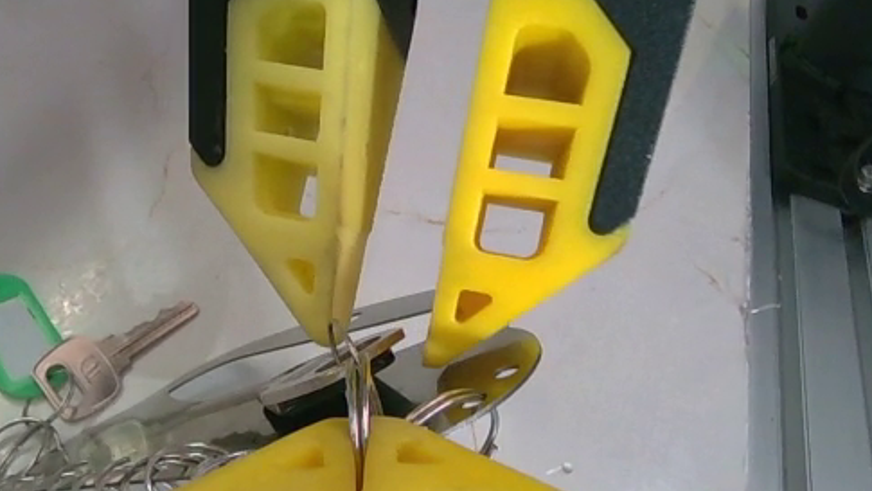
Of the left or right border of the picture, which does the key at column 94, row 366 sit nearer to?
Left

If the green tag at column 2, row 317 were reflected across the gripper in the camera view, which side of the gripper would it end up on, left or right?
Right

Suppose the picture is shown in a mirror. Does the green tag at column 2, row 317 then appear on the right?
Yes

